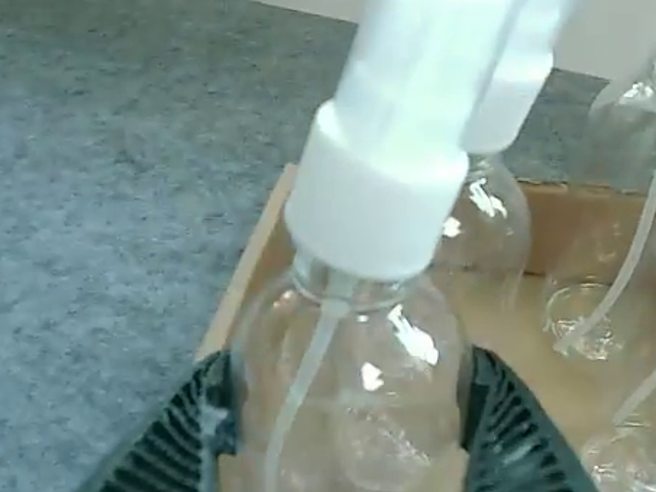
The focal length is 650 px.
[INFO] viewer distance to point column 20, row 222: 28 cm.
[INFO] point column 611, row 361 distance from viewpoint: 21 cm.
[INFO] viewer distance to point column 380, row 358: 10 cm.
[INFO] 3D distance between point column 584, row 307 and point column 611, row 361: 2 cm.
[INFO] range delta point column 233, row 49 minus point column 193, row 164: 9 cm.
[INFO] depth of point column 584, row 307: 23 cm.
